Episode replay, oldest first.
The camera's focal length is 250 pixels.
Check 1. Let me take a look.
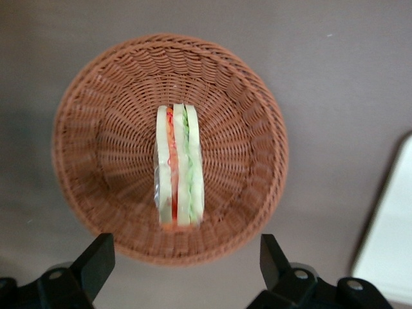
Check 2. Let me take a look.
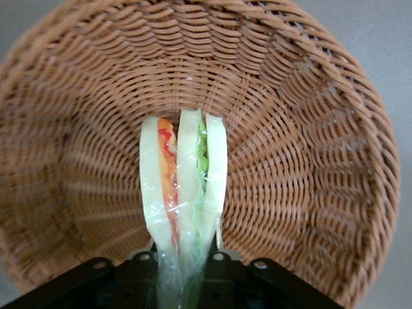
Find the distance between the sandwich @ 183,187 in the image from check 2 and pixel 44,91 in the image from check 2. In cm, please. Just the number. 12.6
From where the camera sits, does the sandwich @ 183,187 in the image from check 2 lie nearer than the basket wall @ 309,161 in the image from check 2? Yep.
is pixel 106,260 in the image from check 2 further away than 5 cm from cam Yep.
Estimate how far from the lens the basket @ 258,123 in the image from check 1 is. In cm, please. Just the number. 31.4
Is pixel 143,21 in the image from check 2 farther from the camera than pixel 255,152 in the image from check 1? Nope.
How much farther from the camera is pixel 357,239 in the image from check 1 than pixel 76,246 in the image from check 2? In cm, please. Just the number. 15.1
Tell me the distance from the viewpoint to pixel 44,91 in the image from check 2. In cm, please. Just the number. 17.7
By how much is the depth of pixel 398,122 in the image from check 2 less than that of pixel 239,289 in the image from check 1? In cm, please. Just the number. 20.6
